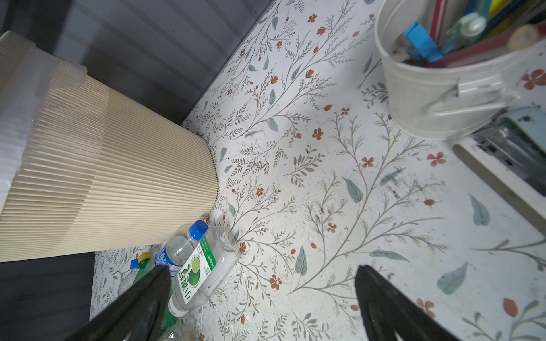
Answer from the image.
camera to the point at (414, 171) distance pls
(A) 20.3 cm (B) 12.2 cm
A
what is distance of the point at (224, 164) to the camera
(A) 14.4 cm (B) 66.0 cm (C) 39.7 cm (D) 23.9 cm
C
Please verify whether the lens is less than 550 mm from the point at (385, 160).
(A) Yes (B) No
A
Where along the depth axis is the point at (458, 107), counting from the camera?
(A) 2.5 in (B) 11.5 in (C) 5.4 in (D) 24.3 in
C
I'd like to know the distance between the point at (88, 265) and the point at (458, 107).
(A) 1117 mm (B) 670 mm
A
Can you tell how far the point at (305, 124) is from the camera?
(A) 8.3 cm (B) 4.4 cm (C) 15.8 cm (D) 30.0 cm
D
